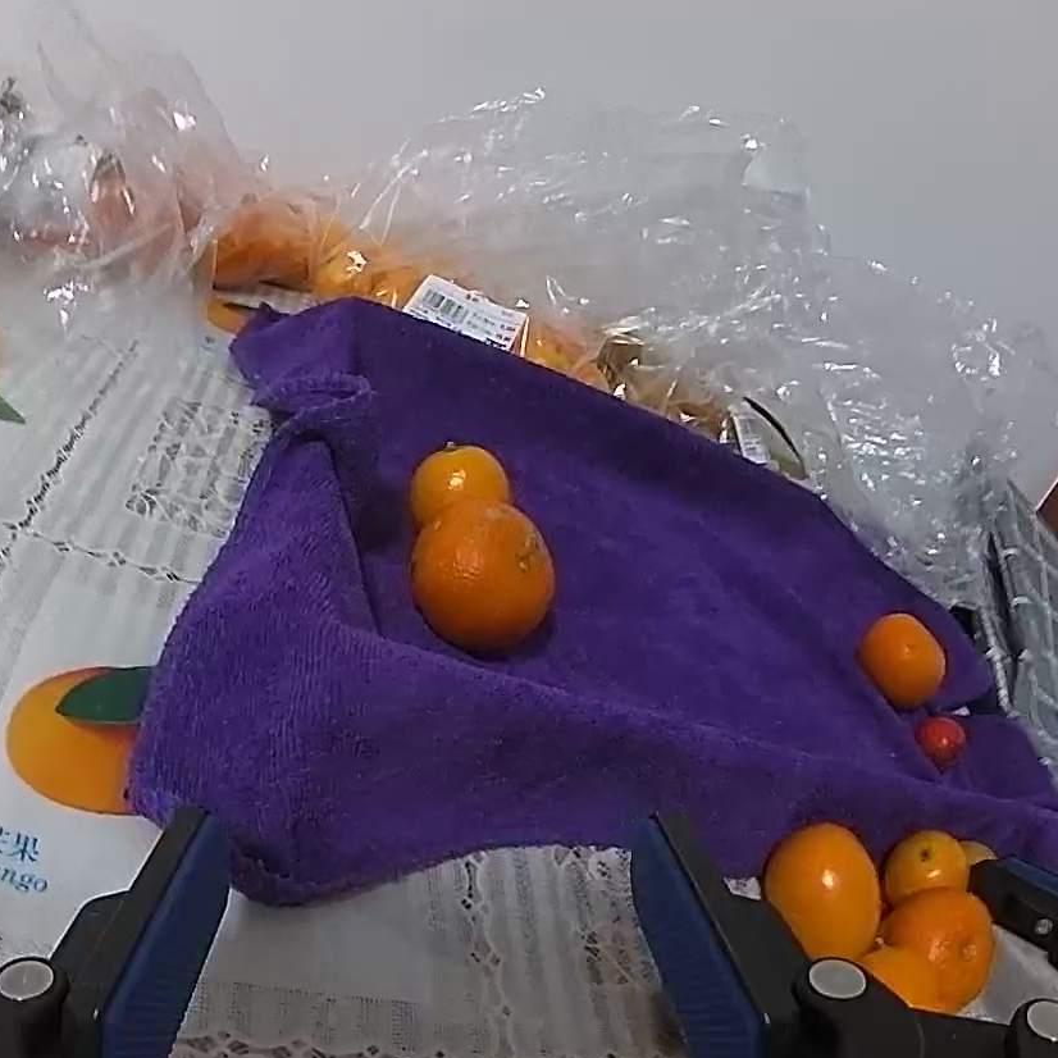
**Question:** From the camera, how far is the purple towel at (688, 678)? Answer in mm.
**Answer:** About 258 mm.

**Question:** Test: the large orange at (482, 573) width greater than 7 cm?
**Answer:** No.

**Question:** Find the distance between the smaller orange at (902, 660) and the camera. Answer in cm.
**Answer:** About 29.5 cm.

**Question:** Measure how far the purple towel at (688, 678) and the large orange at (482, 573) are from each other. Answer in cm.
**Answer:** About 9.6 cm.

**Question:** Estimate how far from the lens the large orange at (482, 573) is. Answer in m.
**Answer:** About 0.205 m.

